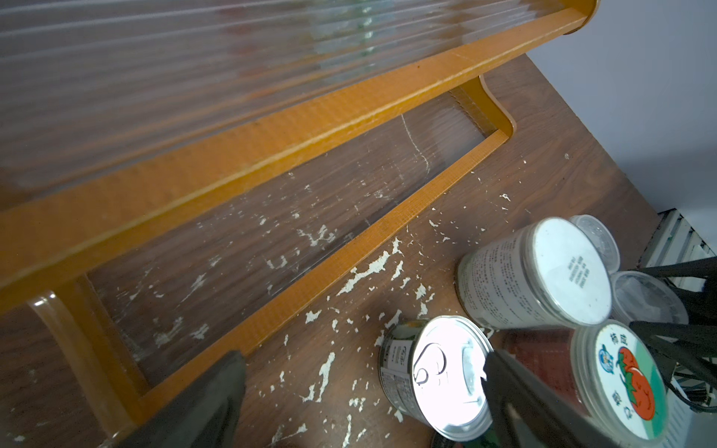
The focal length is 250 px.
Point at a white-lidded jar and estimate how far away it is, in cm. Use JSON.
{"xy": [534, 280], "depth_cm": 19.7}
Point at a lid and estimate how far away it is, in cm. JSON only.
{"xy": [588, 223], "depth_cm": 29.8}
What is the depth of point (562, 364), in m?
0.21
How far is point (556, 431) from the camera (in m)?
0.06
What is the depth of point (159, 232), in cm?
7.4
